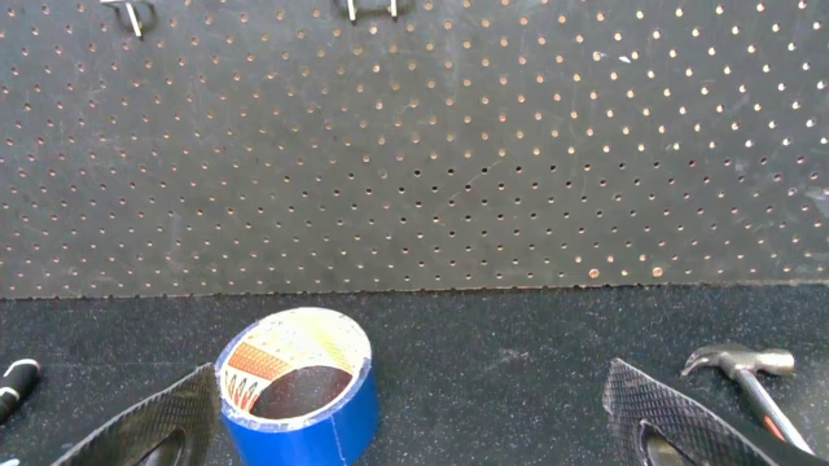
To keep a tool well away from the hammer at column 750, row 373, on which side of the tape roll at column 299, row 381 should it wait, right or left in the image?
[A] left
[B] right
[A] left
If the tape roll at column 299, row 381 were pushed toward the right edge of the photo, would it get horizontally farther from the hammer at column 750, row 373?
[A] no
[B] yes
[A] no
